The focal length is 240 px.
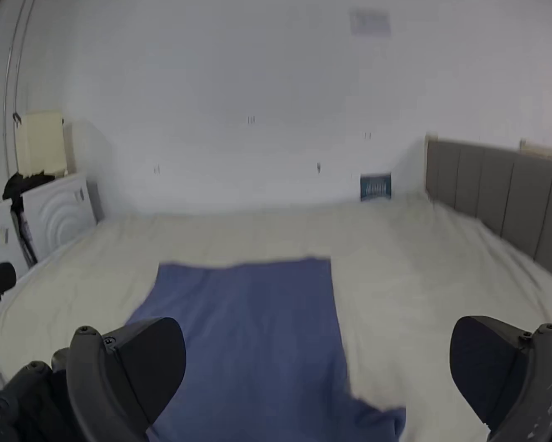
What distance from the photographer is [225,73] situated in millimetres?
1101

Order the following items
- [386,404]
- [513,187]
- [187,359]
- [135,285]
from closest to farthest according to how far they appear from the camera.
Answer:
1. [386,404]
2. [187,359]
3. [513,187]
4. [135,285]

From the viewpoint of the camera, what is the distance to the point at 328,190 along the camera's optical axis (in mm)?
1243

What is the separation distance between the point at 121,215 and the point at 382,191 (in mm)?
1730

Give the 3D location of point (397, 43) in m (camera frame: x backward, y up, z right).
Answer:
(-0.899, 0.953, 0.610)

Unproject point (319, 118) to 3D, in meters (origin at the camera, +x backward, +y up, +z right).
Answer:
(-1.122, 0.525, 0.213)

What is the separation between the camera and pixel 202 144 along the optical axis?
4.110 ft

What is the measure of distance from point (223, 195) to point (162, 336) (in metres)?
1.30

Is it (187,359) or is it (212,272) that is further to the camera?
(212,272)

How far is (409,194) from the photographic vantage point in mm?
1125

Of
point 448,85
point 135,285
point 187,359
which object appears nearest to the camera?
point 187,359

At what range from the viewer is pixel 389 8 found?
825 mm

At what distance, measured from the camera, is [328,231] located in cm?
85.6

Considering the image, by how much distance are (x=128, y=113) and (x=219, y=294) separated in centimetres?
135.6

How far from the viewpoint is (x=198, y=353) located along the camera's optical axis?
407 mm

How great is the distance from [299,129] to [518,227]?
3.452ft

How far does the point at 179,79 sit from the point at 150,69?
0.24m

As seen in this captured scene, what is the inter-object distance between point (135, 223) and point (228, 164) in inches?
24.93

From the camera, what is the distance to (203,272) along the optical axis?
0.68 meters

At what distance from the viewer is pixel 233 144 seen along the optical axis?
48.52 inches

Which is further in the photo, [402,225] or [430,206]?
[430,206]

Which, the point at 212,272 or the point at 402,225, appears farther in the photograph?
the point at 402,225

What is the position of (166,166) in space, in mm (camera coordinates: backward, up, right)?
(-1328, 314, -676)
